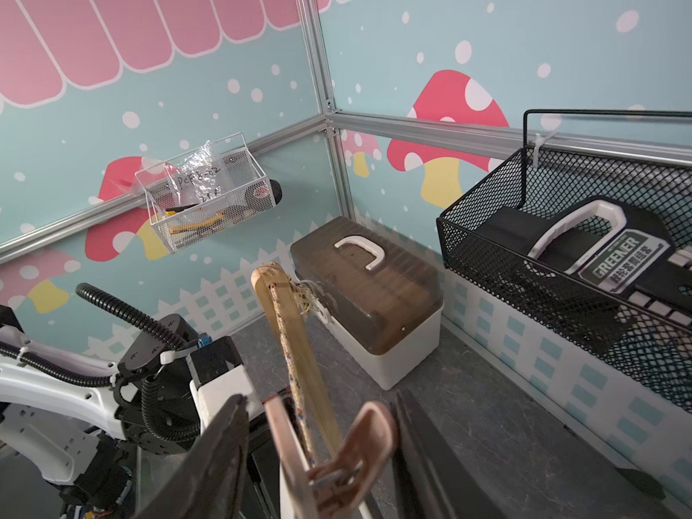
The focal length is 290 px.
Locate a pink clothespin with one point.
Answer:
(355,448)

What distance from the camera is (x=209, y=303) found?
82.4 cm

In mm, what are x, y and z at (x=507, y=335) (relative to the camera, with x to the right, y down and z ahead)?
(315, 140, 620)

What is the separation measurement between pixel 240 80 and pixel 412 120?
0.404m

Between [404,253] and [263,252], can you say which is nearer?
[404,253]

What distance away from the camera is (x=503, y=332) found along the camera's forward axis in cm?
62.5

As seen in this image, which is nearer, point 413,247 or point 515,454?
point 515,454

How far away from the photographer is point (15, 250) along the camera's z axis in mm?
520

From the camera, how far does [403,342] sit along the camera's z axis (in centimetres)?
56.1

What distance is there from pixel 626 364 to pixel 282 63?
76.7cm

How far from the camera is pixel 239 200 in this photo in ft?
2.028

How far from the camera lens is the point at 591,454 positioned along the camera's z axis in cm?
50.4

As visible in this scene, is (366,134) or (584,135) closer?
(584,135)

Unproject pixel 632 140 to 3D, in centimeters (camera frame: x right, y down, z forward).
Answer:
(29.2, -11.5, 33.0)

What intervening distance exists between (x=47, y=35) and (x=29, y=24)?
0.024 meters

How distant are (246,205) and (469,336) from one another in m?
0.586

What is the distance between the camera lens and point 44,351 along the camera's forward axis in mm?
289

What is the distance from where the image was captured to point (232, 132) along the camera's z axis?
67.7cm
